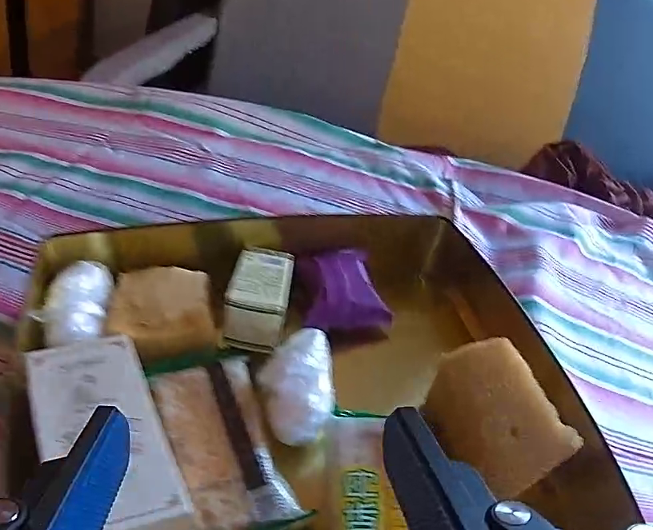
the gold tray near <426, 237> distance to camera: 35.0 centimetres
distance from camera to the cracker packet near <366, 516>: 19.6 centimetres
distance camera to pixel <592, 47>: 83.6 centimetres
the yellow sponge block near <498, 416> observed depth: 21.6 centimetres
